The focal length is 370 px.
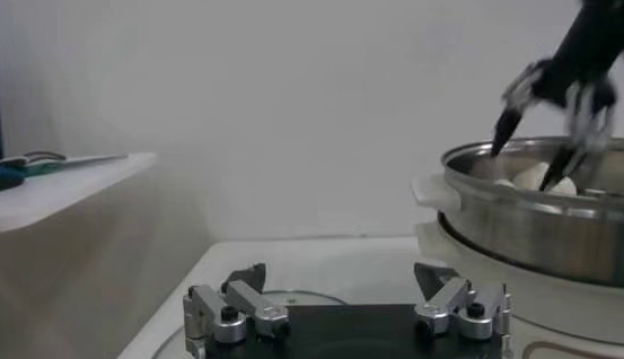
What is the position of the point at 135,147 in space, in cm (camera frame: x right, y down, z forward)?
(-36.0, -6.6, 76.6)

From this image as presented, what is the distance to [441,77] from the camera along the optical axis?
0.674 metres

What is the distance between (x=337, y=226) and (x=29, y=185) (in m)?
0.516

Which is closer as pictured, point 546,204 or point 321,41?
point 546,204

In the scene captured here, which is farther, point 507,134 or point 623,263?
point 507,134

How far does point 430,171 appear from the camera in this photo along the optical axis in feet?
2.365

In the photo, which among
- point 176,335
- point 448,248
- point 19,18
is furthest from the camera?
point 19,18

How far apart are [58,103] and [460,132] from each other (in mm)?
801

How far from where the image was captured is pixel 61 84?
2.448 feet

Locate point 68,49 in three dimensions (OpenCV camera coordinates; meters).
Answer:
(-0.473, -0.252, 0.727)

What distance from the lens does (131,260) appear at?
837mm

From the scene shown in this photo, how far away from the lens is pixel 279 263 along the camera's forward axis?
2.242 ft

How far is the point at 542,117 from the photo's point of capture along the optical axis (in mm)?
674

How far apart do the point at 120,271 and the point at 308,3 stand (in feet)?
2.300

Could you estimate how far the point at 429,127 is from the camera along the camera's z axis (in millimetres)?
699

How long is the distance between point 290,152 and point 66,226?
535mm

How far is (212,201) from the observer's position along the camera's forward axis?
0.783m

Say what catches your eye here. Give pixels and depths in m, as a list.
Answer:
- steamer (567, 237): 0.290 m
